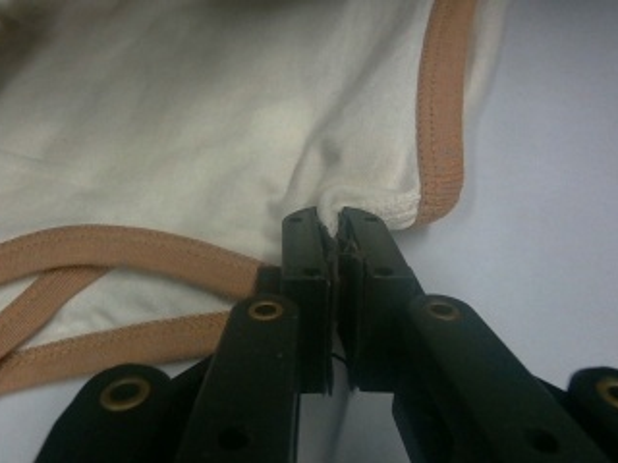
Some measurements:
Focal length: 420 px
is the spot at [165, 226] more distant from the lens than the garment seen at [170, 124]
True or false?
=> false
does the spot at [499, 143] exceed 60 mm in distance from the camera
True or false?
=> true
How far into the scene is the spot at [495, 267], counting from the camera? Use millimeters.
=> around 110 mm
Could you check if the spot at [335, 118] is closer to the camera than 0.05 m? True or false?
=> false
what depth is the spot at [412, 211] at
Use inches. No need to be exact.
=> around 4 in
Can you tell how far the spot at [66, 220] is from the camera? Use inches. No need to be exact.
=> around 4 in
